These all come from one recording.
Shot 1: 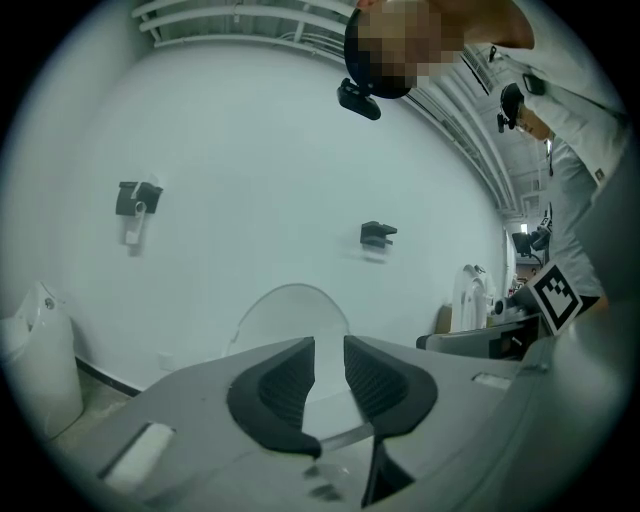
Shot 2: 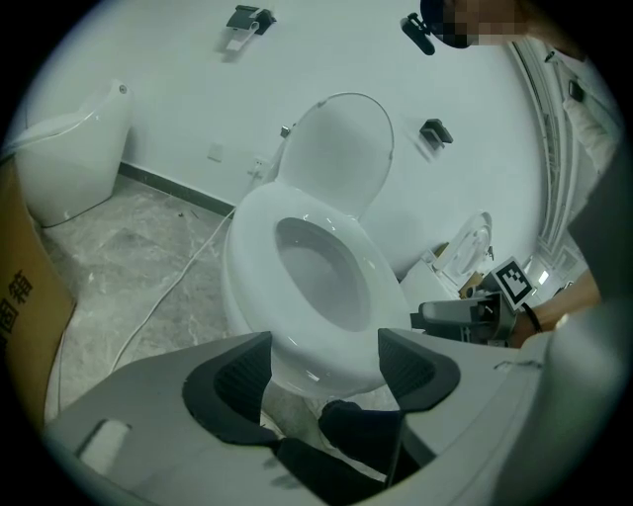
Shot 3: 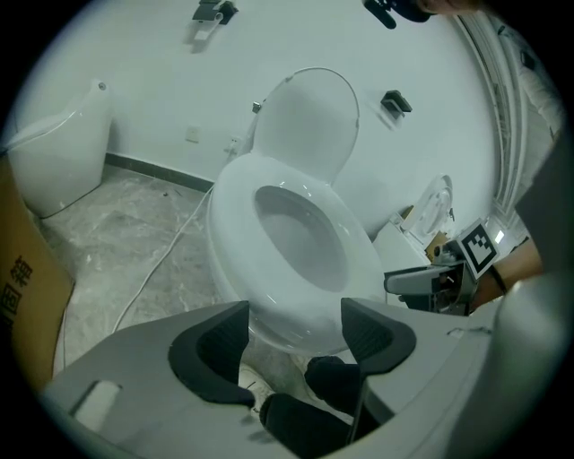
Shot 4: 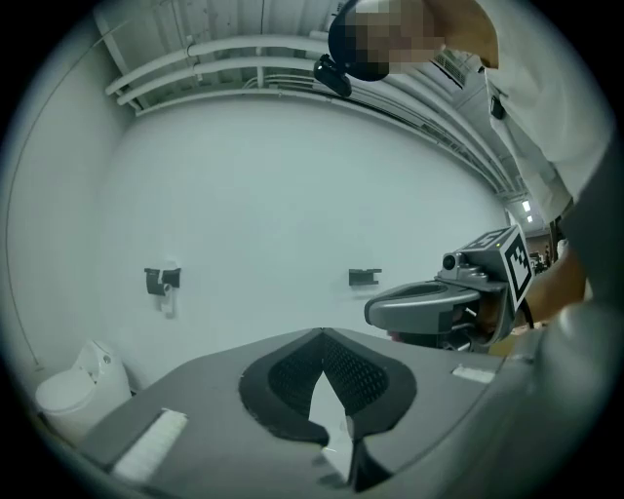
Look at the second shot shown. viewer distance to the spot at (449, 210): 90.1cm
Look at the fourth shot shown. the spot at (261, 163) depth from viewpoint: 80.4cm
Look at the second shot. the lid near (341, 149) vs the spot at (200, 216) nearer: the lid near (341, 149)
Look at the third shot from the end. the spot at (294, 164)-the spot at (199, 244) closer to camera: the spot at (294, 164)
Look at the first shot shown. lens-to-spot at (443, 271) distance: 102.5cm
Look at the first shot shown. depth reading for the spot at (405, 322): 85.4cm
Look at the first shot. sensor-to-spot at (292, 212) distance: 62.8cm
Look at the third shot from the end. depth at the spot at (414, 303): 81.9cm
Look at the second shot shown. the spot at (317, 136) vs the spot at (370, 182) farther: the spot at (370, 182)
